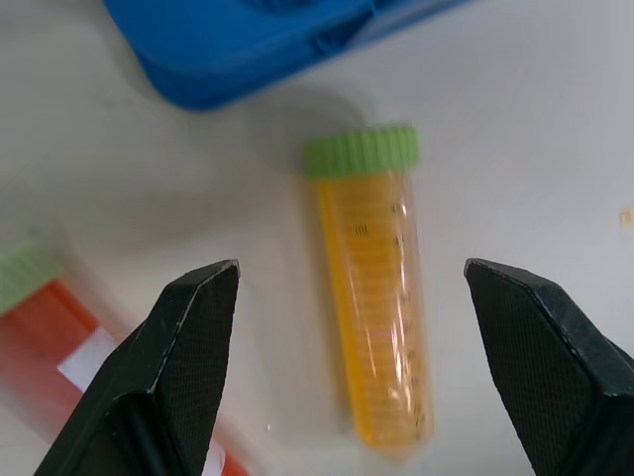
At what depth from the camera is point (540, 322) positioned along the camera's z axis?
69 millimetres

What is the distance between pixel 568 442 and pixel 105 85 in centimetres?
14.1

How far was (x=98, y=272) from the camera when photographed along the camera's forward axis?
12.3 centimetres

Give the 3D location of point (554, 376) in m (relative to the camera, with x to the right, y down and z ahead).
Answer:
(0.040, 0.023, 0.066)

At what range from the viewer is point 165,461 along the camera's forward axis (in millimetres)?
62

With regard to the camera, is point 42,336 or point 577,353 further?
point 42,336

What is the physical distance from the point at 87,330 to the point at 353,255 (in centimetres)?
8.7

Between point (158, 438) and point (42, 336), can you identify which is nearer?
point (158, 438)

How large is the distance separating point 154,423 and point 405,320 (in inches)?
3.89

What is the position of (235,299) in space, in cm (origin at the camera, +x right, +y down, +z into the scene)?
(-2.1, 1.6, 10.3)

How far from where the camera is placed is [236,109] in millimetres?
127

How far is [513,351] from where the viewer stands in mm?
79

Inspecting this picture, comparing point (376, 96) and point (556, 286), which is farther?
point (376, 96)

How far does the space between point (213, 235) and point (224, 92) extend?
46mm

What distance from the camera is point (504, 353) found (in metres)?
0.08

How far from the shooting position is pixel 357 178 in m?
0.12

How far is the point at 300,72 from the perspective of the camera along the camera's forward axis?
12.9 centimetres

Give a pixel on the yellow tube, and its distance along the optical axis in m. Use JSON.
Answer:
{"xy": [371, 298], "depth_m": 0.135}
